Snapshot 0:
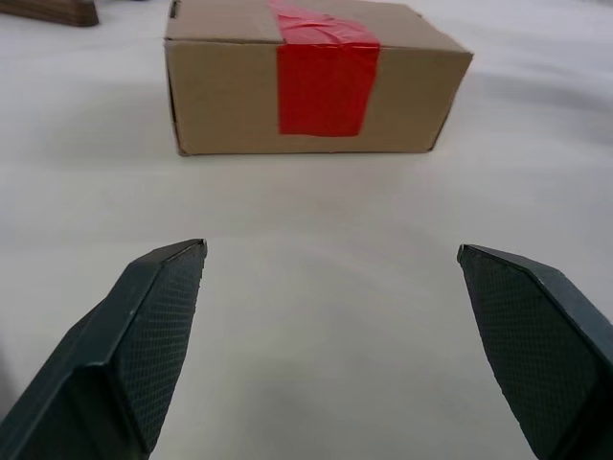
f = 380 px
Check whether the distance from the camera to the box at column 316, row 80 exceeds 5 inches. yes
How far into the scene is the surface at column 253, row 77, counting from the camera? 7.3 inches
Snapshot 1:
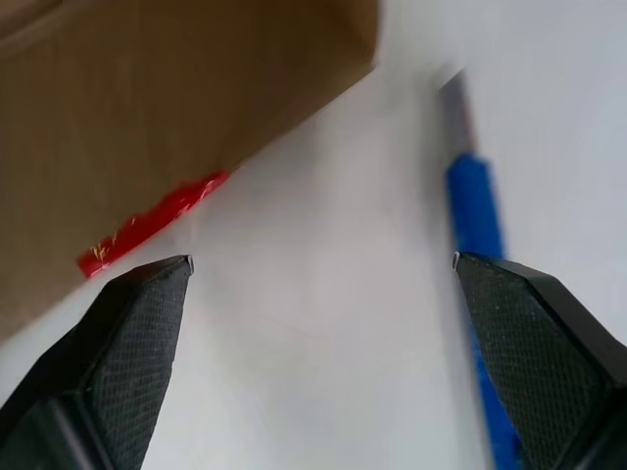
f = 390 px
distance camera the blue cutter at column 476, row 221 4.5 inches
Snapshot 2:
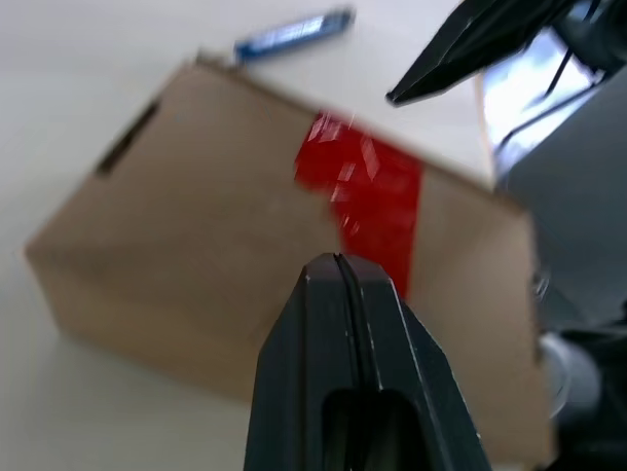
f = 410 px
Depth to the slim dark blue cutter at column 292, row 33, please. 9.2 inches
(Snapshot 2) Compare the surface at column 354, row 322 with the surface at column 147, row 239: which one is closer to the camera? the surface at column 354, row 322
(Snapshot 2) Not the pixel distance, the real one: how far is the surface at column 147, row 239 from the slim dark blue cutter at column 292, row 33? 7.2 inches
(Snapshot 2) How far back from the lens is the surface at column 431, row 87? 5.3 inches
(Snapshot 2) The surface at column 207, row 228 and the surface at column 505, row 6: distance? 4.1 inches
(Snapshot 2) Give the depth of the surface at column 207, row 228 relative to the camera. 4.0 inches
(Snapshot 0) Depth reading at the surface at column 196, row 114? 7.6 inches
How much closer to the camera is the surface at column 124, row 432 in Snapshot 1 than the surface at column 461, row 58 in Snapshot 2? 2.4 inches
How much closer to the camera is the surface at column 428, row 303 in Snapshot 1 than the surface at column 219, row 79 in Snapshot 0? 2.7 inches
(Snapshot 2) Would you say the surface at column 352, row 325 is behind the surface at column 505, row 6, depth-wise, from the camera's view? no
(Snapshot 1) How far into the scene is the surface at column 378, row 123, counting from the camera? 4.4 inches
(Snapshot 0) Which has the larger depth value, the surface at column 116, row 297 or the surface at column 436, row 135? the surface at column 436, row 135
